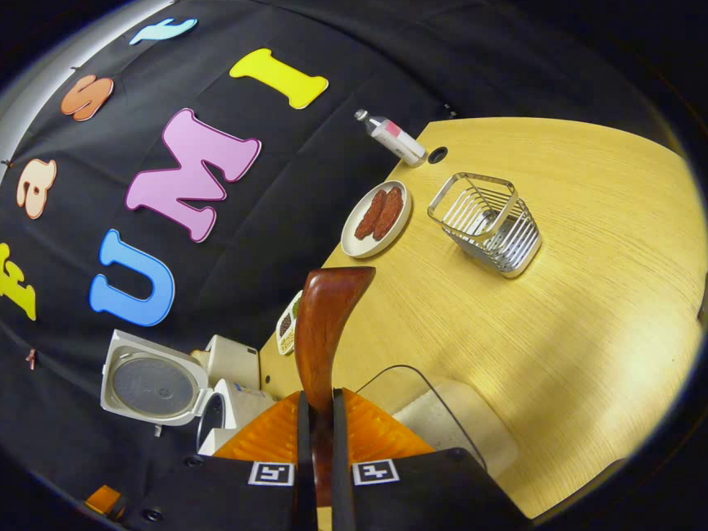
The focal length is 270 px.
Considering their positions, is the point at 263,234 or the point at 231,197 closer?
the point at 231,197

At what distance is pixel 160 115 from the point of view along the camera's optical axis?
47.3cm

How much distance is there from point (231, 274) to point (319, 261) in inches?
10.77

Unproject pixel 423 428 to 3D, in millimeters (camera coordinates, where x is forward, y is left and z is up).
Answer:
(191, -70, -168)

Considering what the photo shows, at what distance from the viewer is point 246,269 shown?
0.73m

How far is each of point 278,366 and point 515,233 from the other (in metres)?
0.62

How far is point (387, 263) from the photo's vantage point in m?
0.48

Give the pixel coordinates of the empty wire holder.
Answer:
(488,222)

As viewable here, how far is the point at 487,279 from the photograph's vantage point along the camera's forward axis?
28.9cm

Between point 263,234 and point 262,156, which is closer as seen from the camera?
point 262,156

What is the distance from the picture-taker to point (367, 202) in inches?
24.79

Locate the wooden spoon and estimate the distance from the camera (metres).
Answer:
[322,327], 0.100 metres

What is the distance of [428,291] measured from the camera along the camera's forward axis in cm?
36.4

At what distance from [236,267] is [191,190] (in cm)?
29.5

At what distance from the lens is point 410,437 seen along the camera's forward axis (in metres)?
0.08

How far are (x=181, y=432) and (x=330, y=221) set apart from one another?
1.07 meters

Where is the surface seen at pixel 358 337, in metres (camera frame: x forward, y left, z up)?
(0.434, -0.010, -0.139)

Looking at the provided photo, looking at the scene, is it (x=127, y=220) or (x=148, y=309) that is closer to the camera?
(x=127, y=220)

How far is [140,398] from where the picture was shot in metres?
0.35
